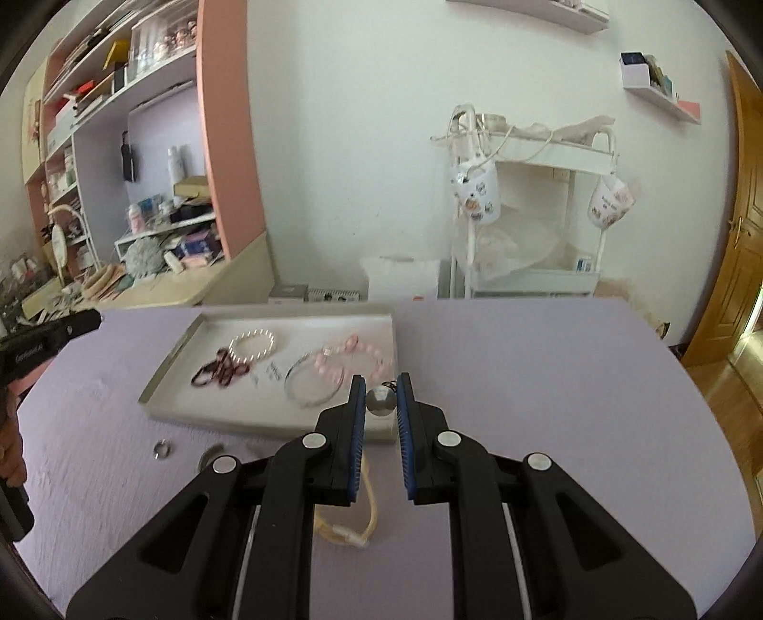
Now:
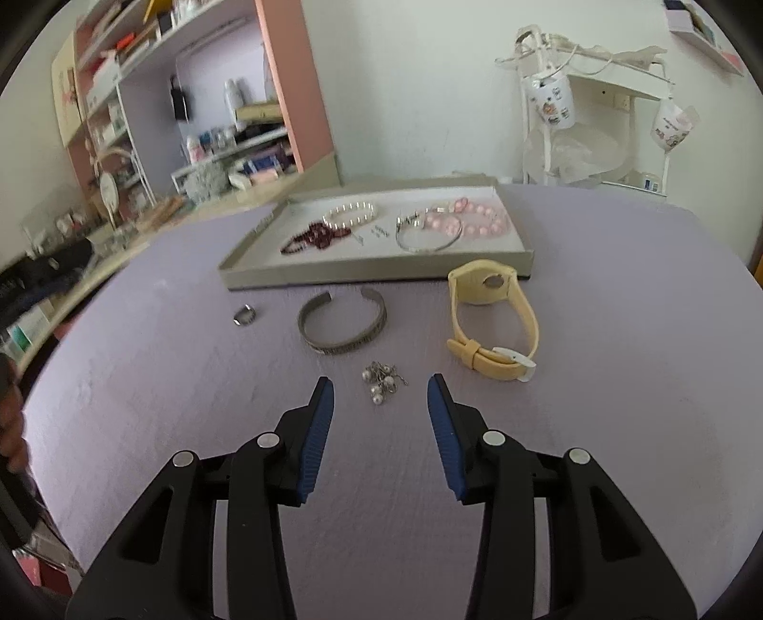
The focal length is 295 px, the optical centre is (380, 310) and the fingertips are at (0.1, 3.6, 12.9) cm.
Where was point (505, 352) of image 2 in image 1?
[341, 531]
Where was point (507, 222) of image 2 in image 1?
[390, 368]
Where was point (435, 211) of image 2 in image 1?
[323, 355]
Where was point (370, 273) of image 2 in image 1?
[256, 428]
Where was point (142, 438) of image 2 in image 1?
[97, 537]
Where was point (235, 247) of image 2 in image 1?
[152, 377]
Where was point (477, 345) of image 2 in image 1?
[319, 525]
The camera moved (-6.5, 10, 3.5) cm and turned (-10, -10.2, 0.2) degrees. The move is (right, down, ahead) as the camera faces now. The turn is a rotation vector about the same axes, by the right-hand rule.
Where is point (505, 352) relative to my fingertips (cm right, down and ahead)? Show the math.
In image 1: (341, 531)
Lens distortion: too large to triangulate
Depth by eye ≈ 15.1 cm
Right of the camera ≈ 6.9 cm
Down from the camera ≈ 2.3 cm
Offset = (right, down, depth) - fingertips = (6.9, 2.3, 15.1) - (0.1, 3.6, 12.9) = (6.8, -1.3, 2.2) cm
Is that point where the fingertips would close? no
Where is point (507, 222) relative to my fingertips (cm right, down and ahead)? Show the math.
In image 1: (390, 368)
Lens distortion: too large to triangulate
Depth by eye ≈ 27.9 cm
Right of the camera ≈ 13.3 cm
Down from the camera ≈ -9.2 cm
Offset = (right, down, depth) - fingertips = (13.3, -9.2, 27.9) - (0.1, 3.6, 12.9) = (13.2, -12.8, 15.0) cm
Is that point where the fingertips would close? no
